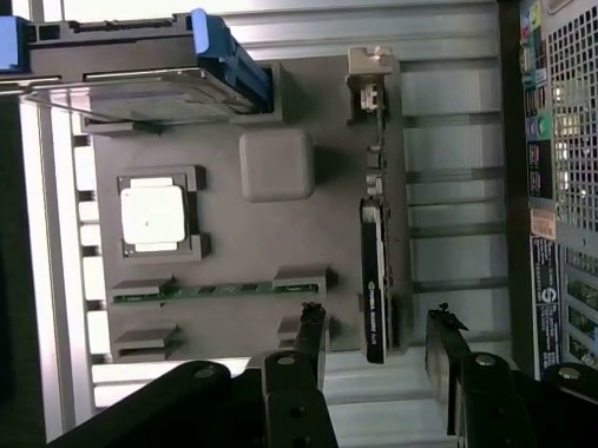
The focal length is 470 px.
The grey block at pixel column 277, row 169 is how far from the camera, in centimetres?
18.7 centimetres
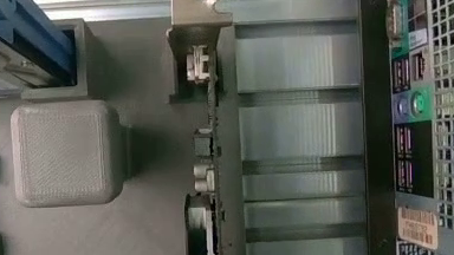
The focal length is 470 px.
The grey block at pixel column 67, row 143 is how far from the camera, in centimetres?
12.6 centimetres
